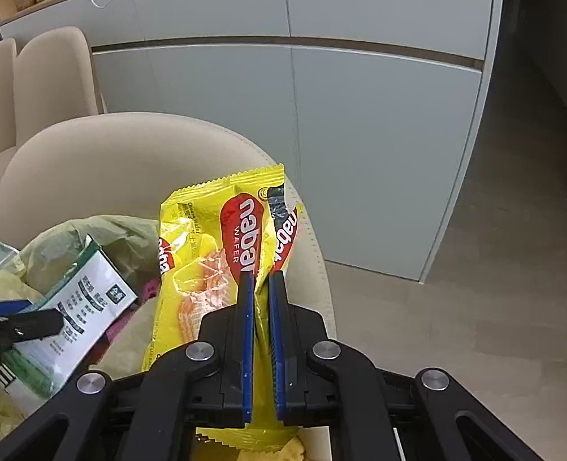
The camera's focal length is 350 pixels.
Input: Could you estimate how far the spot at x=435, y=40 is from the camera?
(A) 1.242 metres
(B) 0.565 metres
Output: (B)
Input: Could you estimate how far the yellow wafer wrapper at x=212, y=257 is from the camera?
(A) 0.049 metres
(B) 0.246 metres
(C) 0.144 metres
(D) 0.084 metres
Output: (C)
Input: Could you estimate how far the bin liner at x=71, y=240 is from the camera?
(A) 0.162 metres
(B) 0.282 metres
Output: (B)
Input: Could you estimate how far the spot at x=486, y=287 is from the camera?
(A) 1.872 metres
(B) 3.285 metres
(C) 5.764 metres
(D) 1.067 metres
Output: (D)
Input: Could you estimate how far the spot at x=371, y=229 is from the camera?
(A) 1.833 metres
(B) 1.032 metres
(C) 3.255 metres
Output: (B)
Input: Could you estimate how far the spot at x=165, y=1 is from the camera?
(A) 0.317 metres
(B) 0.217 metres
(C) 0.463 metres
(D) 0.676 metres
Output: (D)
